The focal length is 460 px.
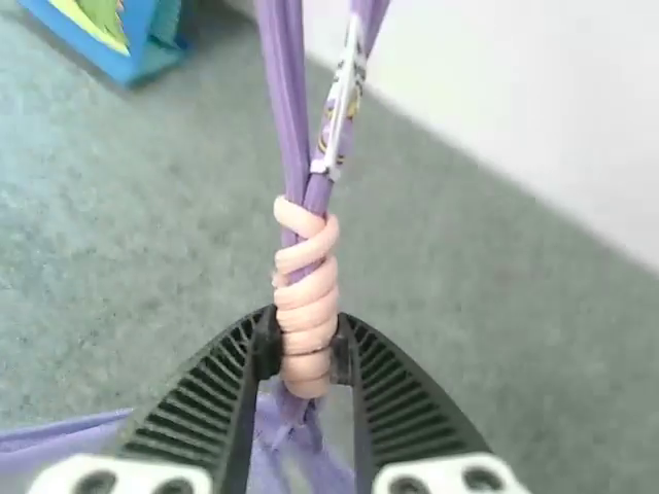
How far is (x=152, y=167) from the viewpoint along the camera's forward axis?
406mm

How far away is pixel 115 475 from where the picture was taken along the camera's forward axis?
6.9 centimetres

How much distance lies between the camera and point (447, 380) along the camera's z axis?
13.63 inches

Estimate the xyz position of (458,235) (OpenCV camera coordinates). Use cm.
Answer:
(10.3, -1.1, 40.3)

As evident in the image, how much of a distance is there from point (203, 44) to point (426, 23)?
0.766 feet

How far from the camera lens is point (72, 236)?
370 millimetres

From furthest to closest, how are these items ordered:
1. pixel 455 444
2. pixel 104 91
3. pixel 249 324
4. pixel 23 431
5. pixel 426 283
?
pixel 104 91
pixel 426 283
pixel 23 431
pixel 249 324
pixel 455 444

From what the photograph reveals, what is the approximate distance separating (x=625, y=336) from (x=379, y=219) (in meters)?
0.22

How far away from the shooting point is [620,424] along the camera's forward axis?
343mm

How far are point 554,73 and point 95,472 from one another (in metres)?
0.38

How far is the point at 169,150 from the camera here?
415 mm

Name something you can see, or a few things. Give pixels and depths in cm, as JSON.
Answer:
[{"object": "pink coil", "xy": [305, 279], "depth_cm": 11.1}, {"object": "small metal clip", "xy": [338, 113], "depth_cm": 10.5}, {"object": "purple strap", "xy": [280, 94], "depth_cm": 10.2}]

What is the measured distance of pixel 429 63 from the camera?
405 mm

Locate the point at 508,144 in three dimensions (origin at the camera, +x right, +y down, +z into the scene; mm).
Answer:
(149, -92, 413)

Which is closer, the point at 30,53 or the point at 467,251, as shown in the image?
the point at 467,251

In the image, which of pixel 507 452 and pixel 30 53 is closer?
pixel 507 452

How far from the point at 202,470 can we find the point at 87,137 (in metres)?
0.42

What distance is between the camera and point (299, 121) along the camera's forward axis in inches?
4.12
